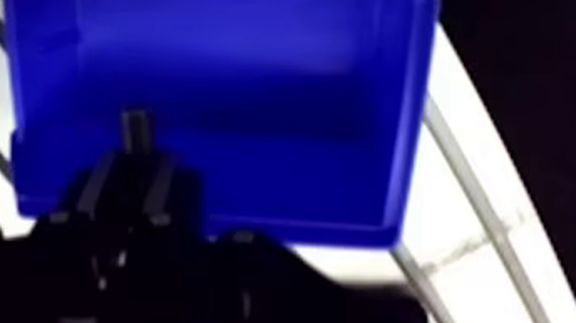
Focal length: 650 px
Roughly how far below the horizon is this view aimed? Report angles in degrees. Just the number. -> 61
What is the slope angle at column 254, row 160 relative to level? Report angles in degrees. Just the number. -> 84
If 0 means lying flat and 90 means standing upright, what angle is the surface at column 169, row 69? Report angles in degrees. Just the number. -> 2
